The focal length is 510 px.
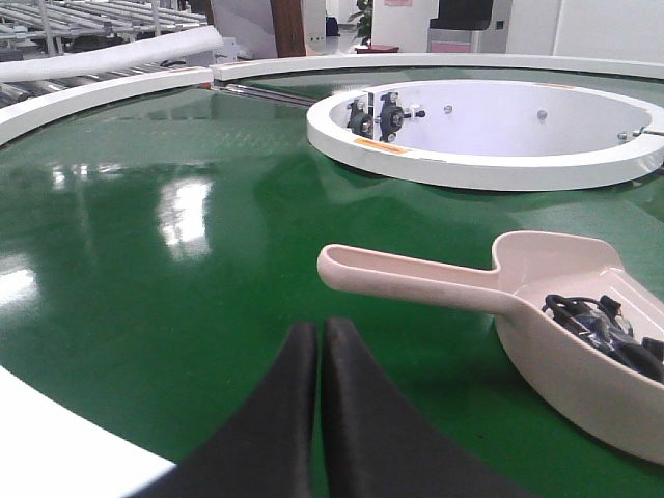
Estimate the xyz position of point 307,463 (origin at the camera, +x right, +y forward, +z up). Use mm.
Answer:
(-1, 68, -31)

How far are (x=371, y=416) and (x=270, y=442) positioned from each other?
0.016m

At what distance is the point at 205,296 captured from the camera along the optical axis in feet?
1.412

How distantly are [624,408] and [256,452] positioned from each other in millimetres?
265

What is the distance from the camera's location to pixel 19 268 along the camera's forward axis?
1.556ft

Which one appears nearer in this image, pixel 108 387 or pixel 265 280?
pixel 108 387

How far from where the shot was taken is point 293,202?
61.8 cm

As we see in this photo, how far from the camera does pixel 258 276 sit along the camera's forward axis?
459mm

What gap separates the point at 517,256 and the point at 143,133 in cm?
71.0

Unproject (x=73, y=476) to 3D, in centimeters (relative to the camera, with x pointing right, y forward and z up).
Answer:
(-10.7, 22.6, -11.0)

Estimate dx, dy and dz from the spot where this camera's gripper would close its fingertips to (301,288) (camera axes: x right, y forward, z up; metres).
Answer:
(-0.015, 0.319, -0.024)

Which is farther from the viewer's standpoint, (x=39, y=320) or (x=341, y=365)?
(x=39, y=320)

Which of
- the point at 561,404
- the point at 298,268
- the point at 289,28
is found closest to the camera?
the point at 561,404

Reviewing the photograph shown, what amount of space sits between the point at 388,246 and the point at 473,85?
0.774 meters

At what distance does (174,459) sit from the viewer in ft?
0.925

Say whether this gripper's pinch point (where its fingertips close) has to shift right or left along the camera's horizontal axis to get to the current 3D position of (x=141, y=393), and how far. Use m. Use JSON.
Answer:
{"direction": "left", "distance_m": 0.113}

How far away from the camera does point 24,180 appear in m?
0.690

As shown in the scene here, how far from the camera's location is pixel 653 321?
1.297 ft

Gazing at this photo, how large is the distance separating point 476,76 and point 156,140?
1.009 metres

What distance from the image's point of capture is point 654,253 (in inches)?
19.35

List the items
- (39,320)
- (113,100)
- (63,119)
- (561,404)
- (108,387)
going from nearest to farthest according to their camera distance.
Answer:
(561,404), (108,387), (39,320), (63,119), (113,100)

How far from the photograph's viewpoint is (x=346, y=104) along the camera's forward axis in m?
0.990

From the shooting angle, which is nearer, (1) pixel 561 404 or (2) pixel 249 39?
(1) pixel 561 404

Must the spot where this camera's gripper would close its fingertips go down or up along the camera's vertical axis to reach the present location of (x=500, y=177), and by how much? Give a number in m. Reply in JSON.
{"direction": "up", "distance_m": 0.089}

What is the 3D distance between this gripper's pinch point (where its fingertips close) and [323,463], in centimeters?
18.4

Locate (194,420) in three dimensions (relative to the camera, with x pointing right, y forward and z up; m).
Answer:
(-0.074, 0.307, -0.116)

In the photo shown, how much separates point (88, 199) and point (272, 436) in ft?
2.033
